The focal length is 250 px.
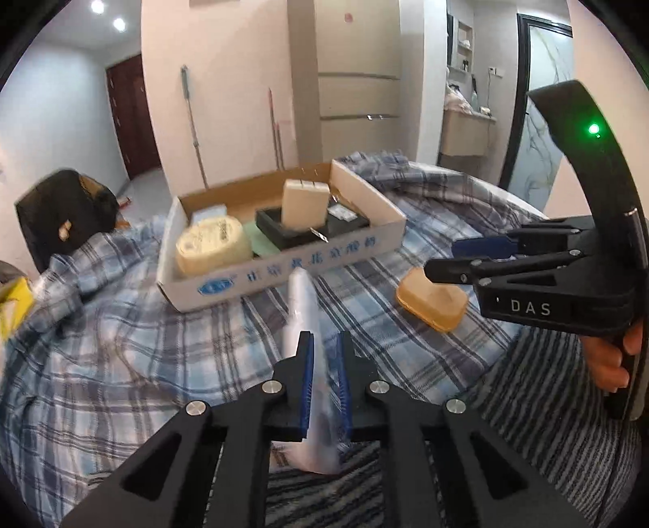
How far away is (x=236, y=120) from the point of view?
1321 mm

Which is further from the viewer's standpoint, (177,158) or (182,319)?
(177,158)

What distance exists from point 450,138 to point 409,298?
198.9cm

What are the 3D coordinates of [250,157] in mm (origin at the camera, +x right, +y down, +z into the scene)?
(-505, -800, 1525)

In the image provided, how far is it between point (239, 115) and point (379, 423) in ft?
5.707

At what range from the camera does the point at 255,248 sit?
0.256 meters

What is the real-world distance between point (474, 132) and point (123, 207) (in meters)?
3.858

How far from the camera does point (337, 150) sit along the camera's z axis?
1.283 m

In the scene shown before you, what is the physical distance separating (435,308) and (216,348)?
178 mm

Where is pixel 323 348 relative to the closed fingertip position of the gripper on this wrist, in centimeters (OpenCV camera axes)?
(0.0, 2.0, 4.7)

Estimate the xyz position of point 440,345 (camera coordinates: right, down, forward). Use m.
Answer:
(0.092, 0.056, 0.176)

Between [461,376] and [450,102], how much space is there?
6.619 ft

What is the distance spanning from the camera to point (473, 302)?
0.205 meters

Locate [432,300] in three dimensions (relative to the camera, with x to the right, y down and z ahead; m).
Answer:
(0.088, 0.022, 0.189)

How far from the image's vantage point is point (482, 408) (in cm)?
11.7

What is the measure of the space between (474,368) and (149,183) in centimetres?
391.0

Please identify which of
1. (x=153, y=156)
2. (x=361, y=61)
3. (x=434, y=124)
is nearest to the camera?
(x=361, y=61)

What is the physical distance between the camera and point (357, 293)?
221mm

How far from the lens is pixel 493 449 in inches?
1.64

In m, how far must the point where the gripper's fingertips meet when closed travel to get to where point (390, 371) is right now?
0.067

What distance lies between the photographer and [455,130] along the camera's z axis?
5.009ft

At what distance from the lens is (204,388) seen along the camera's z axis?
154 millimetres

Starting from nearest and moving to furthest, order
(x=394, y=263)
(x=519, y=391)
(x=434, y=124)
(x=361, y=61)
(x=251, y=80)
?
(x=519, y=391) < (x=394, y=263) < (x=361, y=61) < (x=251, y=80) < (x=434, y=124)

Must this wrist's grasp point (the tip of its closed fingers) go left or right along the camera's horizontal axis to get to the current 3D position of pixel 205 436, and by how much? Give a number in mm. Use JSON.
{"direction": "left", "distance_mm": 33}

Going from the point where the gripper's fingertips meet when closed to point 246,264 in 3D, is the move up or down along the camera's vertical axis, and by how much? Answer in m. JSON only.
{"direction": "up", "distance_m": 0.043}

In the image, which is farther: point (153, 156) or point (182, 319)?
point (153, 156)

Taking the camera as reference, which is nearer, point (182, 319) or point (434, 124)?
point (182, 319)
